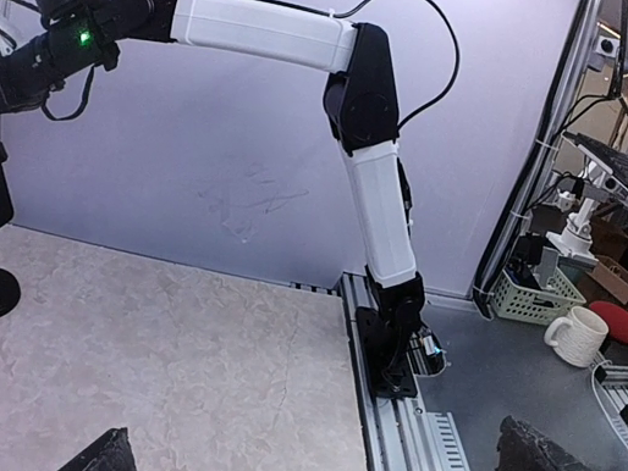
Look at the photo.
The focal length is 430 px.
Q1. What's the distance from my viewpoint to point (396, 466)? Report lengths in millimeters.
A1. 451 mm from the camera.

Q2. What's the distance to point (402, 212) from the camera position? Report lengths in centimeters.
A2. 50.6 cm from the camera.

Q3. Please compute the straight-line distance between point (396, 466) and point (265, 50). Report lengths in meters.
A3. About 0.474 m apart.

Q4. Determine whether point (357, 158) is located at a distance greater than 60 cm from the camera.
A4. No

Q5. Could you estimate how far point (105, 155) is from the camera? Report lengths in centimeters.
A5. The camera is 70.8 cm from point (105, 155).

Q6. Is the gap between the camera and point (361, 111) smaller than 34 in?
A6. Yes

